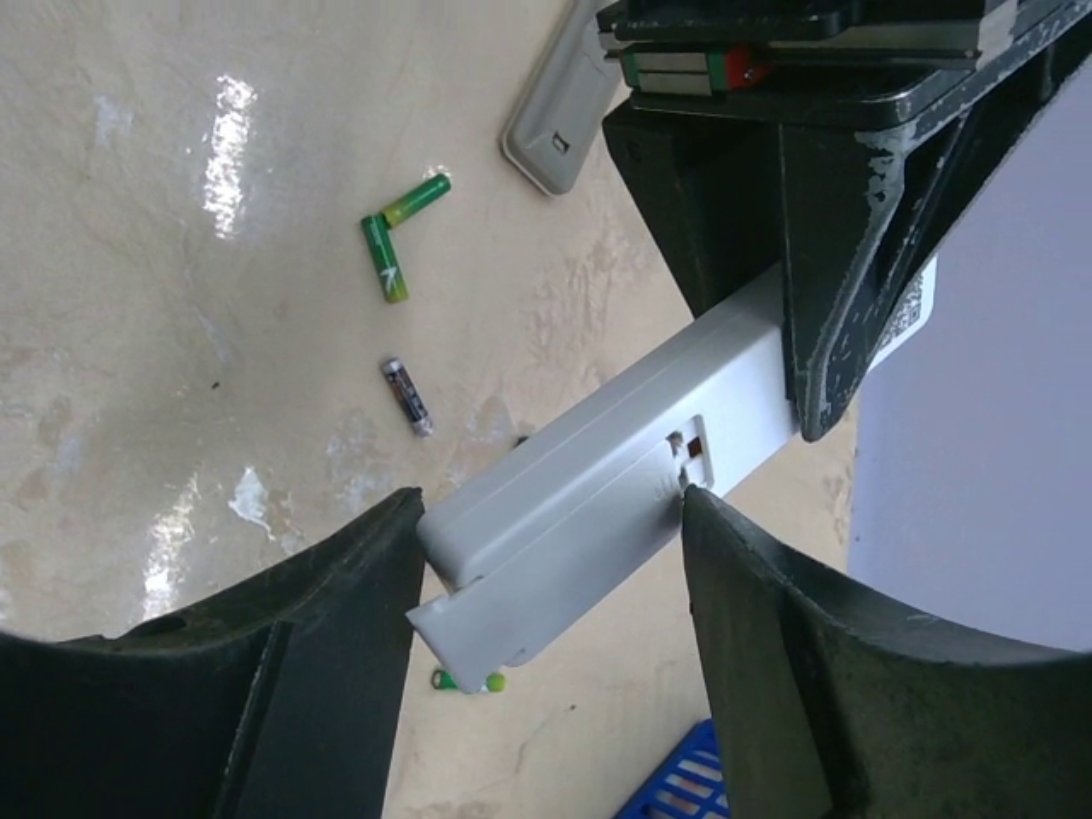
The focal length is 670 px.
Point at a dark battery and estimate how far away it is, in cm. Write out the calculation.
Position in the image: (396, 374)
Opposite edges: (388, 360), (429, 435)
Size in pixels = √((429 - 388)² + (435 - 360)²) = 85 px
Actual size ≈ 4.3 cm
Depth = focal length × actual size / size in pixels = 670 × 4.3 / 85 = 33.9 cm
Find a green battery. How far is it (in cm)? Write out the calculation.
Position in the image: (372, 226)
Opposite edges: (371, 217), (398, 301)
Size in pixels = √((398 - 371)² + (301 - 217)²) = 88 px
Actual size ≈ 4.2 cm
Depth = focal length × actual size / size in pixels = 670 × 4.2 / 88 = 32.0 cm
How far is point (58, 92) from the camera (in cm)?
24.8
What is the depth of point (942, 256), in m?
0.650
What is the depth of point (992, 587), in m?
0.590
